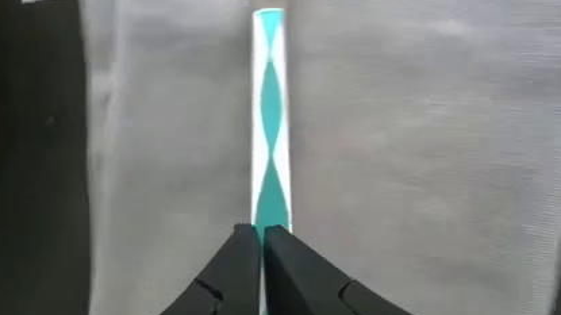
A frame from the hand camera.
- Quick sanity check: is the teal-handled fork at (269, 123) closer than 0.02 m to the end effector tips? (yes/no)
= No
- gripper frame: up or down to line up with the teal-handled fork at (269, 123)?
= Up
